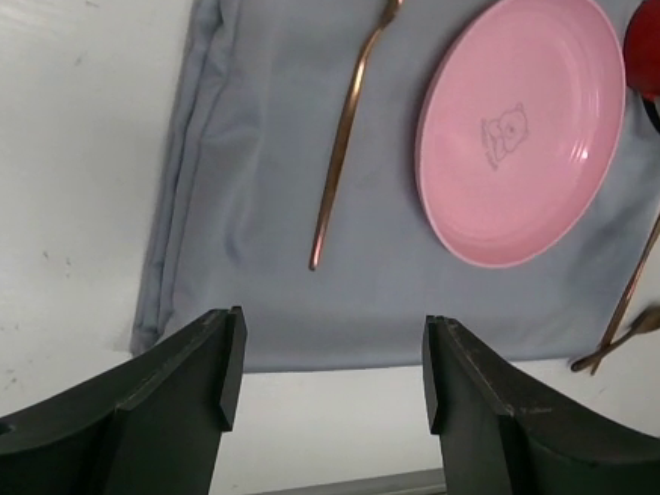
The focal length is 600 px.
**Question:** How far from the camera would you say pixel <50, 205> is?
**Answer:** About 0.298 metres

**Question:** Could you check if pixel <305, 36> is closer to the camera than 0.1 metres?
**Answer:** No

